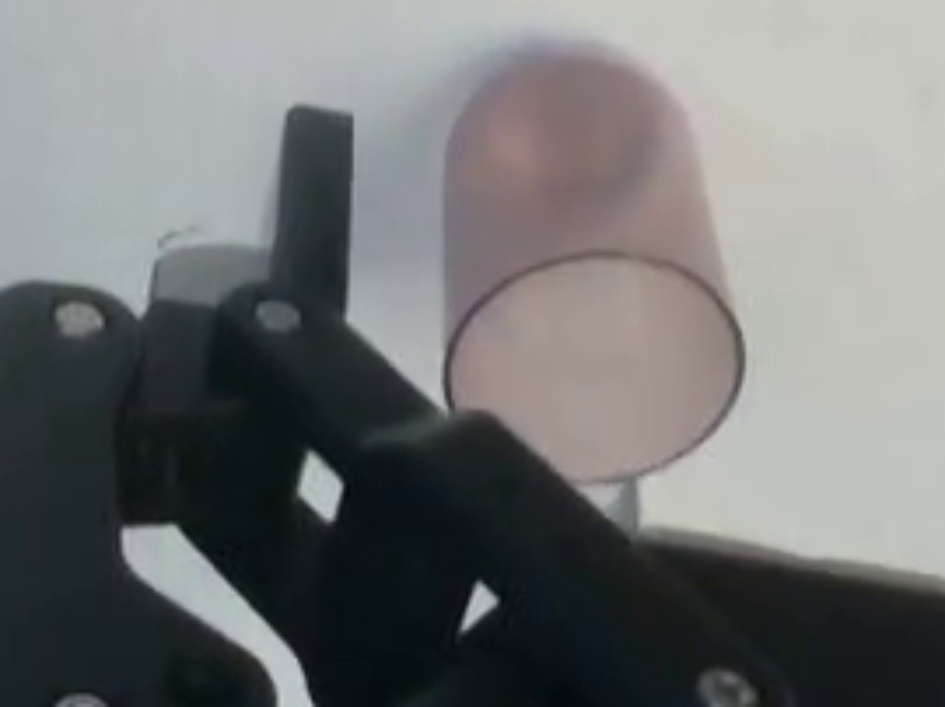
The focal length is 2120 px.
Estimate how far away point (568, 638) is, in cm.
14.4
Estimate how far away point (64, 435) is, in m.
0.168
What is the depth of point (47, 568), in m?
0.155
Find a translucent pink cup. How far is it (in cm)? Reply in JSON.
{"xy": [586, 274], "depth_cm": 46.4}
